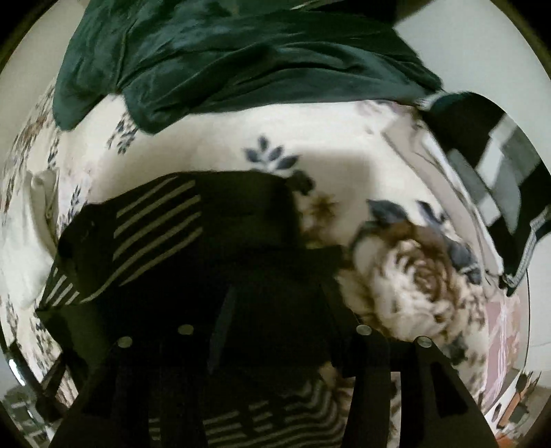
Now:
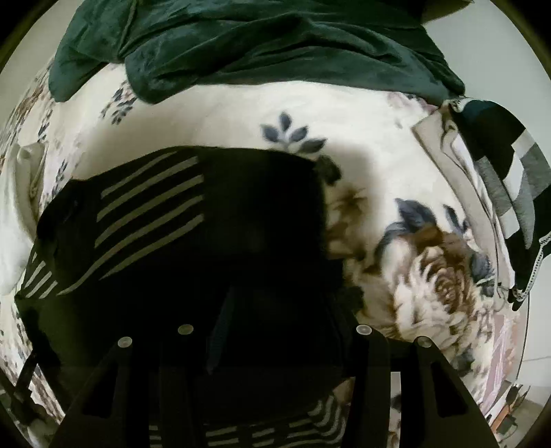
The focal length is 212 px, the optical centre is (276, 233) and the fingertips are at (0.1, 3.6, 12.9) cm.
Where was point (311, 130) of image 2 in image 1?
[286, 148]
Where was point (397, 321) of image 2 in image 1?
[375, 311]
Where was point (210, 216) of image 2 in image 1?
[208, 228]
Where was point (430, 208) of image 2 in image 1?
[401, 205]
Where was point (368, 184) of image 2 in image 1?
[340, 190]
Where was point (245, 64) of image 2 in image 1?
[227, 93]
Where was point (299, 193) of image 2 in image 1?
[277, 204]
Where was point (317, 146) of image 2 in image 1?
[292, 162]
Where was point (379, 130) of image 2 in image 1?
[350, 139]
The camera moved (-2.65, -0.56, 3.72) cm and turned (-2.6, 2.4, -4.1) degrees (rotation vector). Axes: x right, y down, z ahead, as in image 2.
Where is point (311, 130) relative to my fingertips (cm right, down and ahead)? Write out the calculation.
Match in image 1: (286, 148)
Lens distortion: too large to triangulate
Depth by eye ≈ 19.9 cm
Right of the camera ≈ 3.6 cm
Down from the camera ≈ -10.7 cm
Offset = (right, down, depth) − fingertips = (3.6, -10.7, 19.9) − (0.1, 3.6, 12.9) = (3.5, -14.3, 7.0) cm
Between the fingers? no
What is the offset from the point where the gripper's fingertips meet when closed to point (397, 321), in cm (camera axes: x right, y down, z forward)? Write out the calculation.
Match in image 1: (375, 311)
Lens distortion: too large to triangulate
Depth by eye ≈ 17.7 cm
Right of the camera ≈ 12.3 cm
Down from the camera ≈ 9.0 cm
Offset = (right, down, depth) − fingertips = (12.3, 9.0, 17.7) − (0.1, 3.6, 12.9) = (12.2, 5.4, 4.8) cm
Between the fingers? no
